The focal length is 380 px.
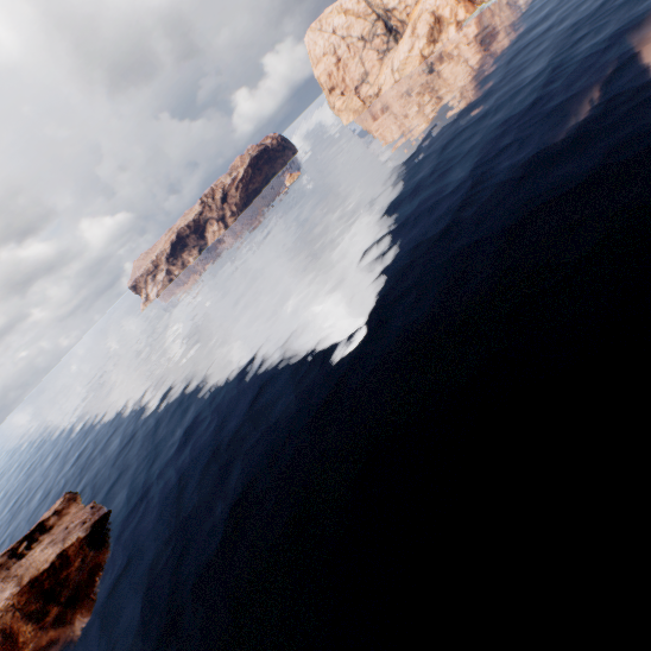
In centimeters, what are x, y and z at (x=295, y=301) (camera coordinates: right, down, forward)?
(-396, -324, 5155)

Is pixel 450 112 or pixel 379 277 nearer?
pixel 379 277

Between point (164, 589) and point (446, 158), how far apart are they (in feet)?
176

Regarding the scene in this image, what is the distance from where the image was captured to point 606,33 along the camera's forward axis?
4025cm

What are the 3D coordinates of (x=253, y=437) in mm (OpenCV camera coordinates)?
(-6576, 10427, 35467)

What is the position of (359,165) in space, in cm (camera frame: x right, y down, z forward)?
(704, -3236, 7749)

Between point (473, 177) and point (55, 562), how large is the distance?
6012cm

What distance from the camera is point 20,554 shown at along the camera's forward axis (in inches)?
1865

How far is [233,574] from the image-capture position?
25471 mm

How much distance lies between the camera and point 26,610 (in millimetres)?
39192

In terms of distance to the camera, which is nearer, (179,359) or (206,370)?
(206,370)

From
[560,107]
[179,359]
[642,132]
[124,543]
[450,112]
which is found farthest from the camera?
[179,359]

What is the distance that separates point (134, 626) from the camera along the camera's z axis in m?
29.1

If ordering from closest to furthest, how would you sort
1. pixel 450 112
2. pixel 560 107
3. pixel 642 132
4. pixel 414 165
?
pixel 642 132
pixel 560 107
pixel 414 165
pixel 450 112

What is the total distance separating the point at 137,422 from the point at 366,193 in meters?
53.5

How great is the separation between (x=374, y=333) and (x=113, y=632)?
31687 mm

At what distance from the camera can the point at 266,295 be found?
204ft

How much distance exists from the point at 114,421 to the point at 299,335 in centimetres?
5289

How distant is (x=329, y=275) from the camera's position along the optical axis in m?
49.3

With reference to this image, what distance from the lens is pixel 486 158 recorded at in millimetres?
40347

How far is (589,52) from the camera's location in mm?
39950

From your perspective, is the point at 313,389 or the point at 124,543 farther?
the point at 124,543

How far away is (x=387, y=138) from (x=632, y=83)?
50.4m
